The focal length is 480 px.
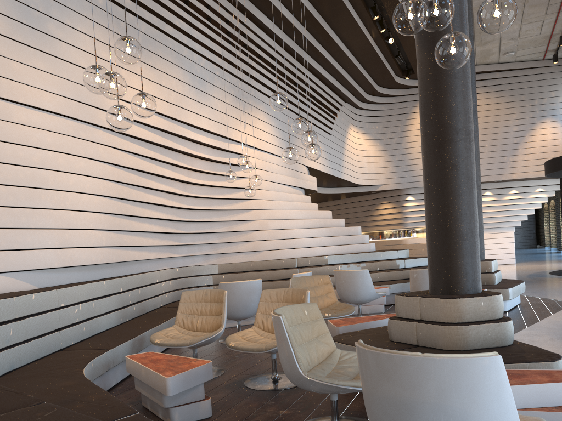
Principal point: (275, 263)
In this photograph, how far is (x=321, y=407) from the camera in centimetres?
341

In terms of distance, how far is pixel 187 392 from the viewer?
328 centimetres

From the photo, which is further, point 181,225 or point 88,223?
point 181,225

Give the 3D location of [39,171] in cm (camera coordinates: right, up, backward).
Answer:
(-210, 82, -431)

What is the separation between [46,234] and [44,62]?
1.58 metres

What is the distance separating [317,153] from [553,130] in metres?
12.9

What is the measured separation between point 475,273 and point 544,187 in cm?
1445

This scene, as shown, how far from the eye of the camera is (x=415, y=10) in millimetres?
2259

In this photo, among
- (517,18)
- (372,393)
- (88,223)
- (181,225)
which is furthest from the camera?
(517,18)

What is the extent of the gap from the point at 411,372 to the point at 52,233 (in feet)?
12.4

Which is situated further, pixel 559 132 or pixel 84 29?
pixel 559 132

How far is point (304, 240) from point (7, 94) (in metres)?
5.74

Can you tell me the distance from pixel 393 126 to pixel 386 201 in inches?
95.7

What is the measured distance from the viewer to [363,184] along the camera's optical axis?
49.8ft

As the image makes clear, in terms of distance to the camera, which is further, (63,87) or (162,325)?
(162,325)

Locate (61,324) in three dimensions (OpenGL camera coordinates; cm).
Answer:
(-185, -53, -419)

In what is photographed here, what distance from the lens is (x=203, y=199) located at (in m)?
7.66

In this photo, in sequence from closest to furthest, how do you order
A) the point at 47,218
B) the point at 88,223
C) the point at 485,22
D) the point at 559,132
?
1. the point at 485,22
2. the point at 47,218
3. the point at 88,223
4. the point at 559,132

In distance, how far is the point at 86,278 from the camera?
5.06 metres

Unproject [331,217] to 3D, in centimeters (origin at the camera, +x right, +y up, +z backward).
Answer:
(116, 94, -1001)

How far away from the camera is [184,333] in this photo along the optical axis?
467 cm

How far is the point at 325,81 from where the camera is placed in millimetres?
12267

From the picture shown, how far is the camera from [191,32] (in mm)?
6715
